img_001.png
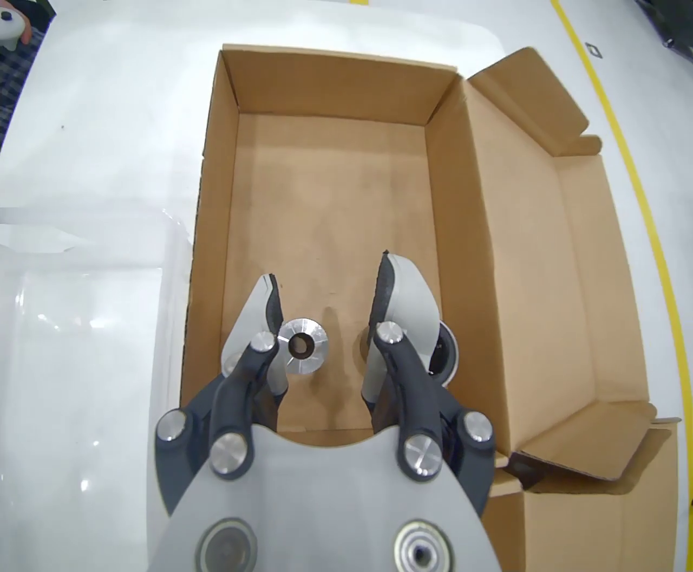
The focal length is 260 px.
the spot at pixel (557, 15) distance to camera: 148.8 cm.
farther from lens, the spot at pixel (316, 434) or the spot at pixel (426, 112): The spot at pixel (426, 112).
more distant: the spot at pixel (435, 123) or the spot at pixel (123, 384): The spot at pixel (435, 123).
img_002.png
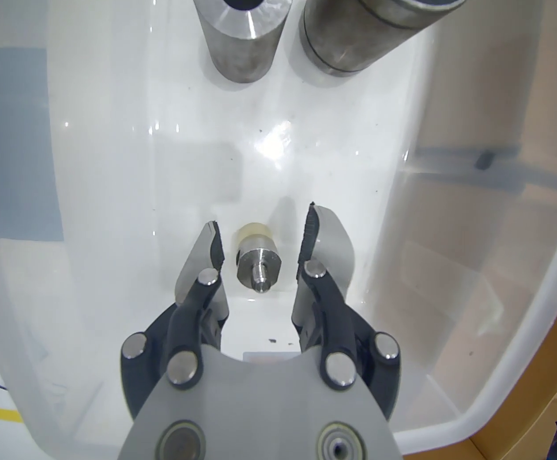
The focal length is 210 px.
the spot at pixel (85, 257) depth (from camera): 14.2 cm.
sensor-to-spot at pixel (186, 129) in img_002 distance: 12.6 cm.
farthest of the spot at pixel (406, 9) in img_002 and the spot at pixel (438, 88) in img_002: The spot at pixel (438, 88) in img_002.
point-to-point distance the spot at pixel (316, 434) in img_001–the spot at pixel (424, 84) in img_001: 33.1 cm.
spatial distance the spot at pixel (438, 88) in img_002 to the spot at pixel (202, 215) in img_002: 17.7 cm.
